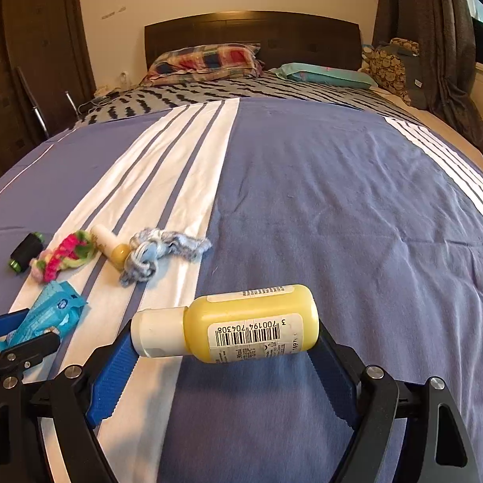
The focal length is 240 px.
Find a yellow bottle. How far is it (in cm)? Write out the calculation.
Pixel: (246, 323)
Endpoints: (221, 293), (229, 362)
Apparent size = sqrt((229 - 221)^2 + (362 - 293)^2) = 69 px
Actual size ≈ 2.9 cm
Distance = focal length * actual size / apparent size = 240 * 2.9 / 69 = 10.1 cm
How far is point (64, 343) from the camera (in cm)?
15.4
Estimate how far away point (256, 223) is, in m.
0.22
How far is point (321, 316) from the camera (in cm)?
14.8
